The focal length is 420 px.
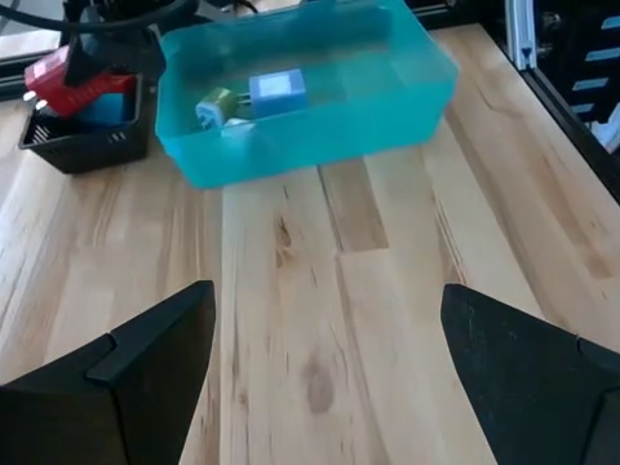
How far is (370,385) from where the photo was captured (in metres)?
0.266

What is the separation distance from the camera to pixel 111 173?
41.0 centimetres

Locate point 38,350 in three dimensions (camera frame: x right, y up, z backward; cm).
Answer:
(-20.2, -8.8, -29.8)

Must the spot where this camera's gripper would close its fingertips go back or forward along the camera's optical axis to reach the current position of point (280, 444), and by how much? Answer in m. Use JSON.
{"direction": "forward", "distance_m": 0.139}

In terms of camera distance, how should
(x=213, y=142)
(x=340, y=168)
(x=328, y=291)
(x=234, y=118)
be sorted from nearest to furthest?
1. (x=328, y=291)
2. (x=213, y=142)
3. (x=340, y=168)
4. (x=234, y=118)

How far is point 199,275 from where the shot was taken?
0.328m

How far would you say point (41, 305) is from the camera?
32.2 centimetres

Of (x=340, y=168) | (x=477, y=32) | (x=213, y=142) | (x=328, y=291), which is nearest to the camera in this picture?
(x=328, y=291)

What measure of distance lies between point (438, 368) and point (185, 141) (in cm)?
25.3

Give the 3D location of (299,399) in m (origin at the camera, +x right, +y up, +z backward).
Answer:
(-0.007, -0.106, -0.264)

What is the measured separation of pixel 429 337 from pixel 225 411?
0.466ft

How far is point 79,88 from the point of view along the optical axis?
386 mm

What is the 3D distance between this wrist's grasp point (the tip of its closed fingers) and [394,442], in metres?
0.176

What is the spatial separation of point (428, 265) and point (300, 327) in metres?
0.107

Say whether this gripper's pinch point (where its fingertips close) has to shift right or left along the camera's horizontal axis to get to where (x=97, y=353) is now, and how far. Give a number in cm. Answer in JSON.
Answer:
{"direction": "left", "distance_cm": 4.0}

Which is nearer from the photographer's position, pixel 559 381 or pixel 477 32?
pixel 559 381

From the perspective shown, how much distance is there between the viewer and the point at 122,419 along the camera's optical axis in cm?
5.9

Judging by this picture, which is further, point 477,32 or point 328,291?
point 477,32

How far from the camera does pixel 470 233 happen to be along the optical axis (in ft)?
1.087

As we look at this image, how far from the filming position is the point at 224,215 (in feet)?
1.195

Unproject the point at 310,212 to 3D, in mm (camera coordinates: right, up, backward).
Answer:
(0, 17, -358)

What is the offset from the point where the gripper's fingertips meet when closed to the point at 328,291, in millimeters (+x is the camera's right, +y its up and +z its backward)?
(8, -24, -201)

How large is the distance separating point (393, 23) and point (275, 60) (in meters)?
0.137

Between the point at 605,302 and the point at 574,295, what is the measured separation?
0.019m

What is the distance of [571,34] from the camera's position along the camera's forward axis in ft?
1.748

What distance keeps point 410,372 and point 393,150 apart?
209 millimetres

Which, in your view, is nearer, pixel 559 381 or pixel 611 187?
pixel 559 381
